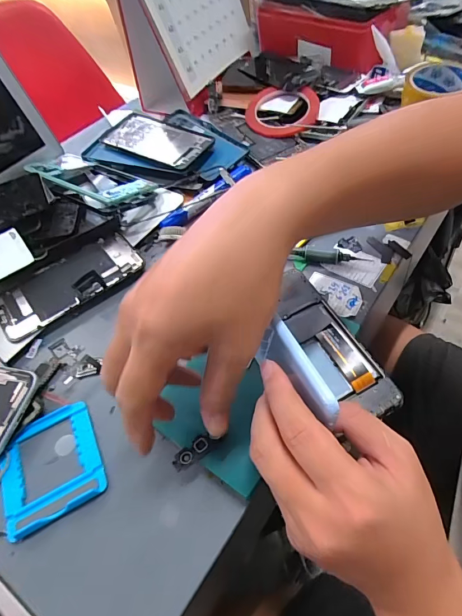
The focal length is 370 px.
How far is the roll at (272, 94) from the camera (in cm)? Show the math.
Edges: (244, 113), (318, 113)
Physical size ~ 10.9 cm
Size in the image = 318 - 244 = 74 px
Depth = focal length * physical size / size in the image = 370 * 10.9 / 74 = 54.5 cm
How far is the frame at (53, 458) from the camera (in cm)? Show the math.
Edges: (84, 402), (9, 541)
Physical size ~ 12.1 cm
Size in the image = sqrt((84 - 9)**2 + (541 - 402)**2) = 158 px
Depth = focal length * physical size / size in the image = 370 * 12.1 / 158 = 28.3 cm
